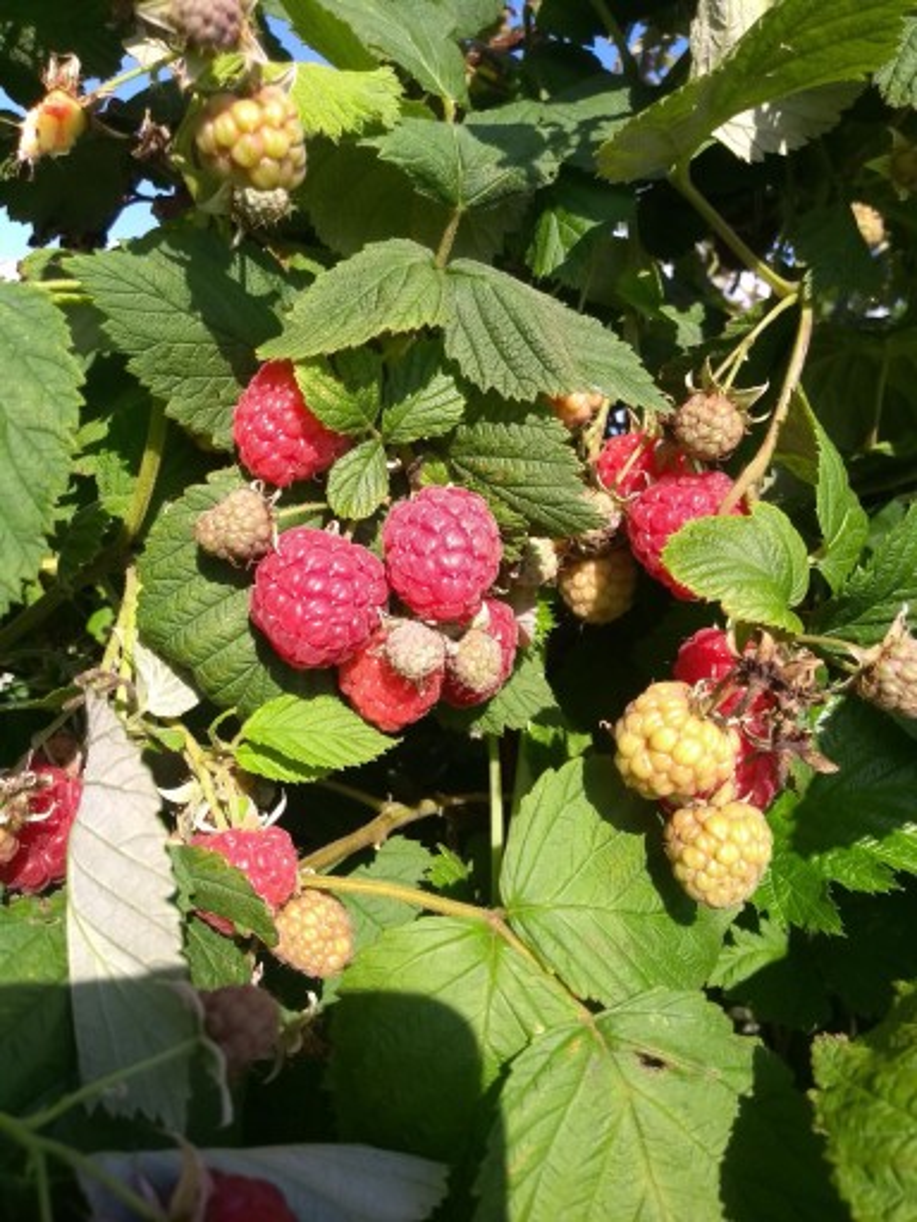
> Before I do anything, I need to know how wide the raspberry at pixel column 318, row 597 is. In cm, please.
2.0 cm.
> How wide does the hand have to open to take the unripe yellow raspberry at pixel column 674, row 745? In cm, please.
1.8 cm.
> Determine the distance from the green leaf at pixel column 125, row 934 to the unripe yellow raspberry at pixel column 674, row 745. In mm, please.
86 mm.
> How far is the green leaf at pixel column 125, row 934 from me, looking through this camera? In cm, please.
27.7 cm.
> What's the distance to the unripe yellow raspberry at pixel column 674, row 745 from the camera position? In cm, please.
30.0 cm.
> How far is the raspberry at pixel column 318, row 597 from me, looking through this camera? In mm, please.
300 mm.
